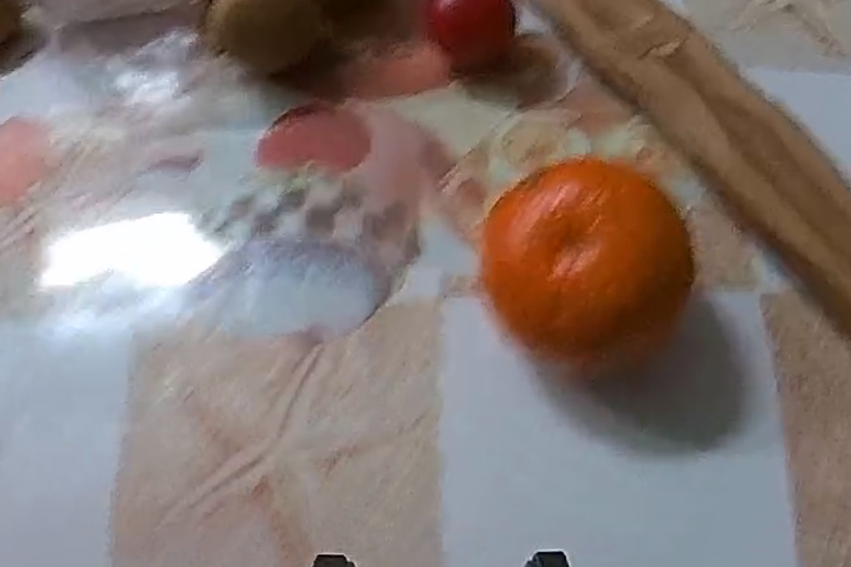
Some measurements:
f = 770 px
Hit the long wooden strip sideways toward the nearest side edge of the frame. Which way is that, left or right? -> right
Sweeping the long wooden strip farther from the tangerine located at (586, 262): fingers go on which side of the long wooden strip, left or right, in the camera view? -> left
